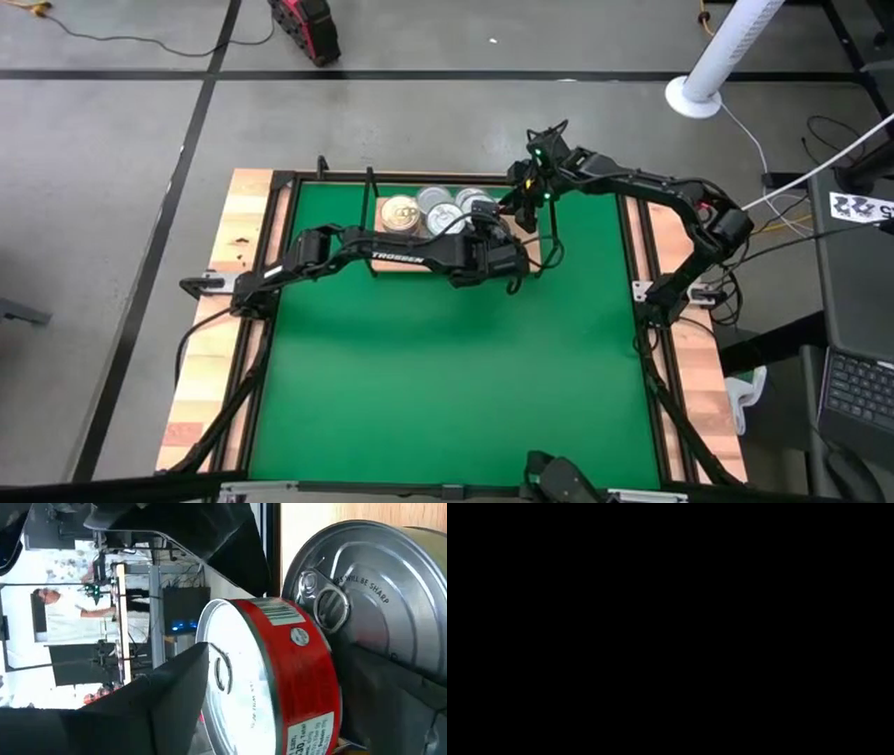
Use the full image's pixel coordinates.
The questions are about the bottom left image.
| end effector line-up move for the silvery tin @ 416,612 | 4 cm to the right and 3 cm up. |
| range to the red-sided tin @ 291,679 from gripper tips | 2 cm. |
